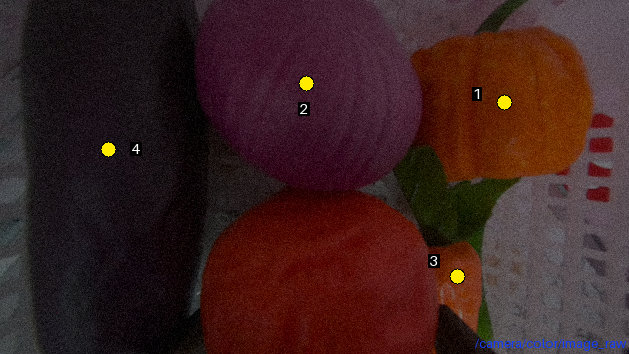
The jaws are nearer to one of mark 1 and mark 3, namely mark 3.
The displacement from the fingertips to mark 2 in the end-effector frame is 0.4 centimetres to the left, 7.8 centimetres up and 0.2 centimetres forward.
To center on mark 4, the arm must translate left.
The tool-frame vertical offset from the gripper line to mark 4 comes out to 6.4 centimetres up.
